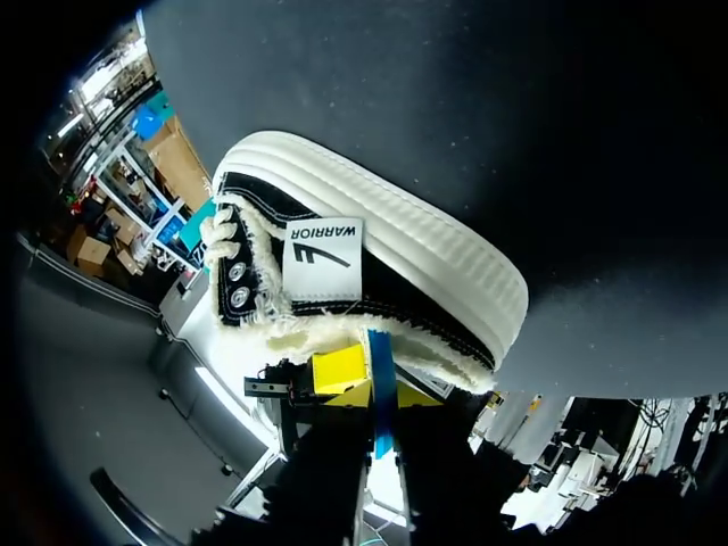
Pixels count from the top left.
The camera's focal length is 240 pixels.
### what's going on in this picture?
a gripper is up against a black and white sneaker with fuzzy trim on a dark surface, with a cluttered workspace in the background.

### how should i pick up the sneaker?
pinch the edge of its opening

### How far is the shoe at (375, 267) from the spot at pixel (203, 378) in m?
approximately 3.052m

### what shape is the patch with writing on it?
it's roughly rectangular.

